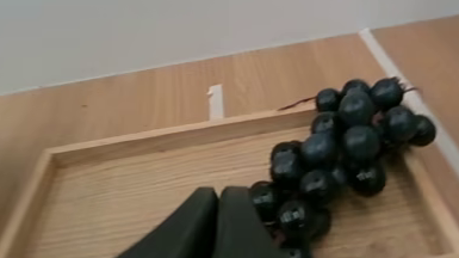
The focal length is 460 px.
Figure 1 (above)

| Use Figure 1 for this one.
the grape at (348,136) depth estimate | 25.9 cm |
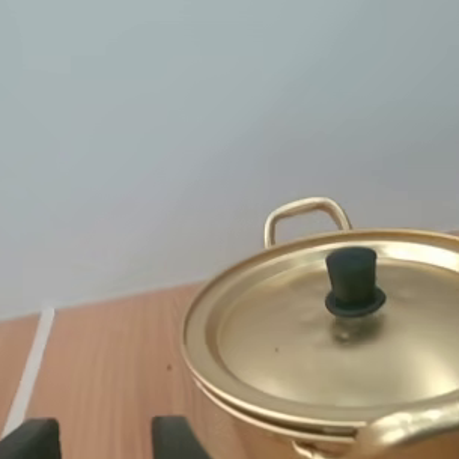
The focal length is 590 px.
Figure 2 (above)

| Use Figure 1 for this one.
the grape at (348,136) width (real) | 2.0 cm |
